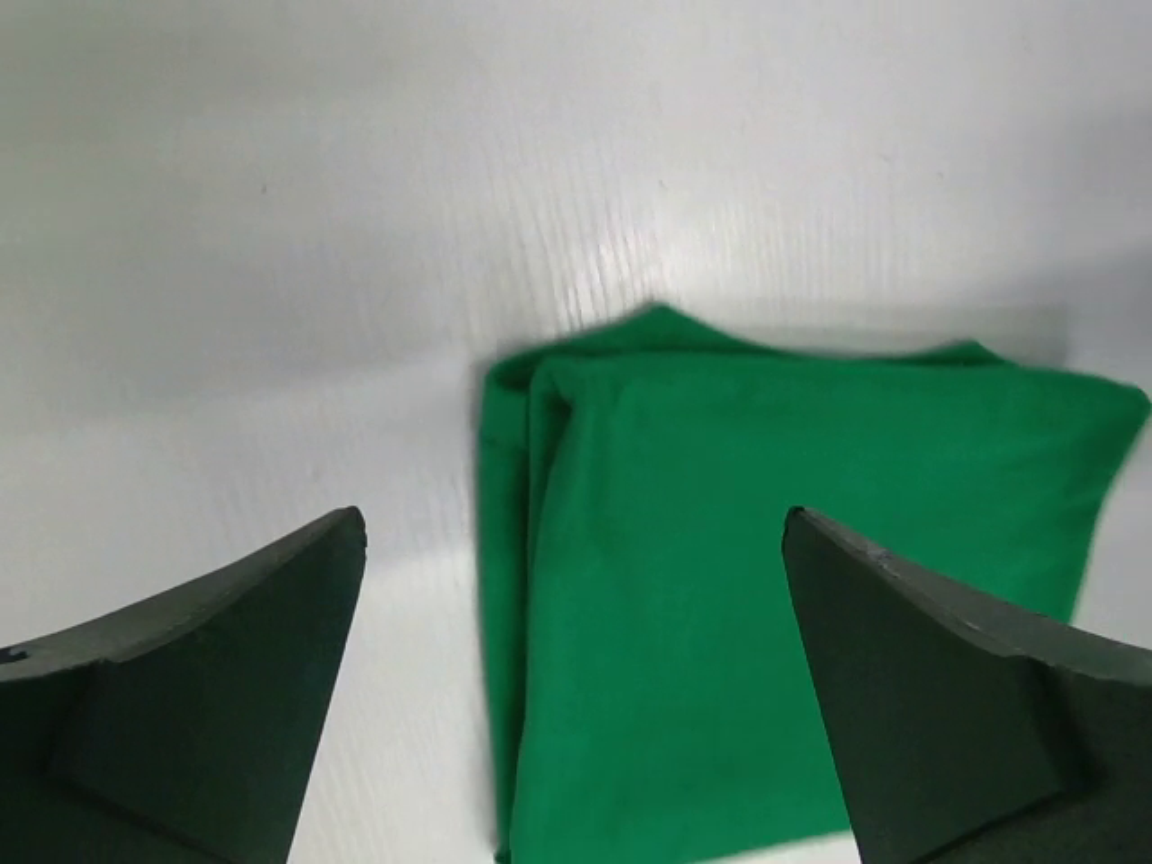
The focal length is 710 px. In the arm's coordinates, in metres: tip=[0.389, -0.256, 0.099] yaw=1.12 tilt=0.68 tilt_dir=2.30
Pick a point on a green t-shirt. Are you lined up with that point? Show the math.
Green t-shirt: at (654, 441)
Where the gripper would land if it went straight down: (494, 434)
Offset right in the image ≈ 0.052 m
Offset up in the image ≈ -0.006 m
Image right, in the arm's axes = (cos(yaw), sin(yaw)) = (cos(1.12), sin(1.12)) = (0.436, 0.900)
Image up, in the arm's axes = (-sin(yaw), cos(yaw)) = (-0.900, 0.436)
Move = offset right * image right + offset up * image up = 0.052 * (0.436, 0.900) + (-0.006) * (-0.900, 0.436) = (0.028, 0.044) m
Target = tip + move = (0.389, -0.256) + (0.028, 0.044) = (0.417, -0.212) m
Length of the move = sqrt(0.028^2 + 0.044^2) = 0.052 m
Lined up (within 0.02 m)? 0.052 >= 0.02, so no
